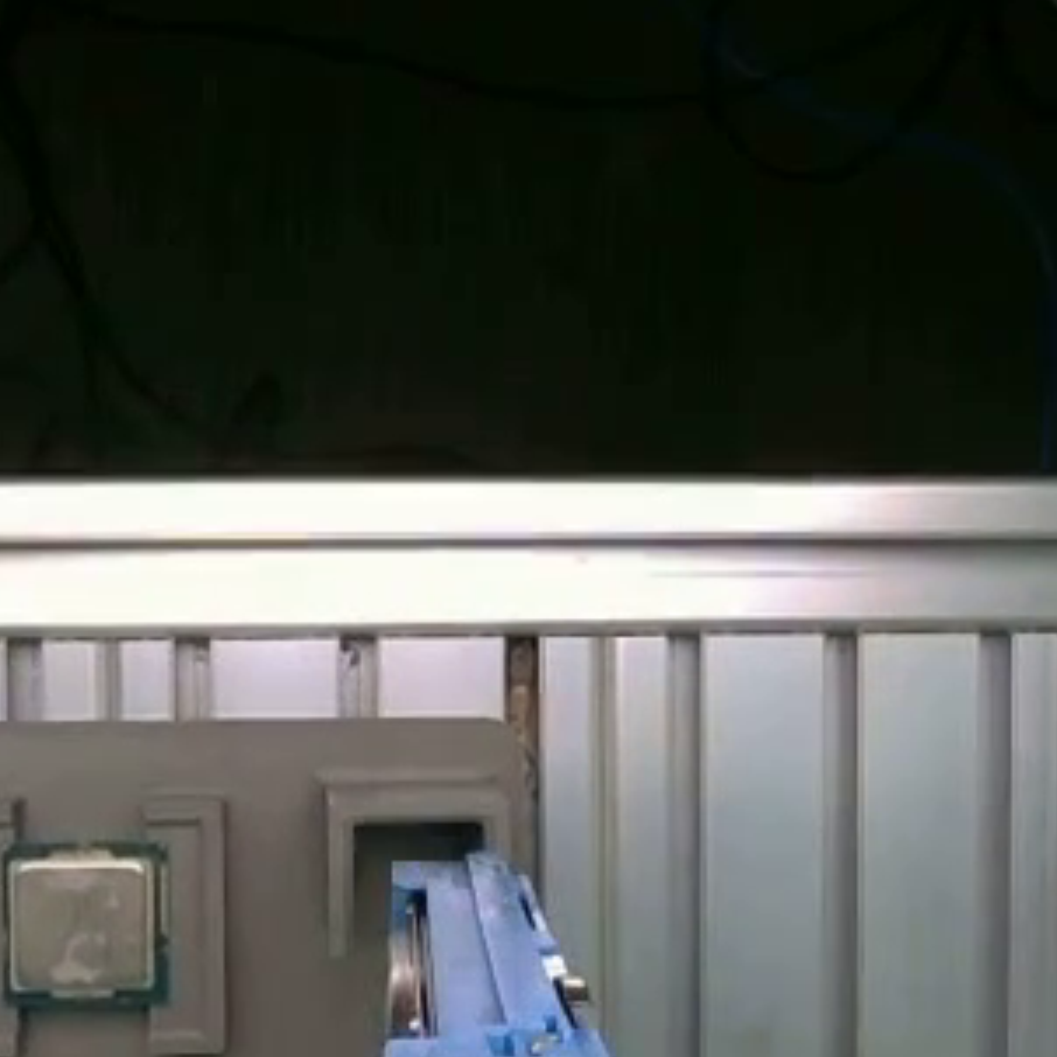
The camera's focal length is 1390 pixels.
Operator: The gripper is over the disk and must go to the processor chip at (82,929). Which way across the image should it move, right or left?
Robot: left
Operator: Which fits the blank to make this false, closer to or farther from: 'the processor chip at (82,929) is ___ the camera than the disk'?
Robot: closer to
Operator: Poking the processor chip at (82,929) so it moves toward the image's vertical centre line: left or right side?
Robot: left
